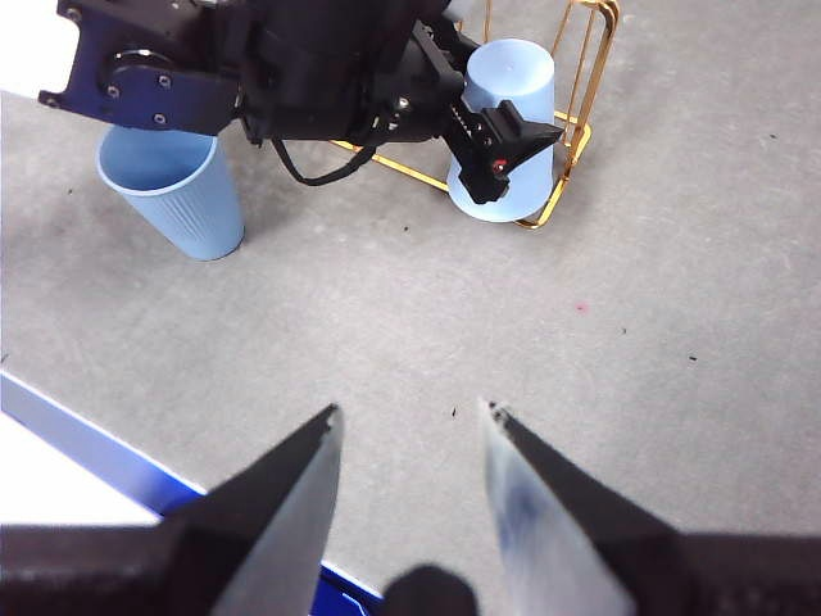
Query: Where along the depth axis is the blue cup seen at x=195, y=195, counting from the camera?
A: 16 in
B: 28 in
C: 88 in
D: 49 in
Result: A
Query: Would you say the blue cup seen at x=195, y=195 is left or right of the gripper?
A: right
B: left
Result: B
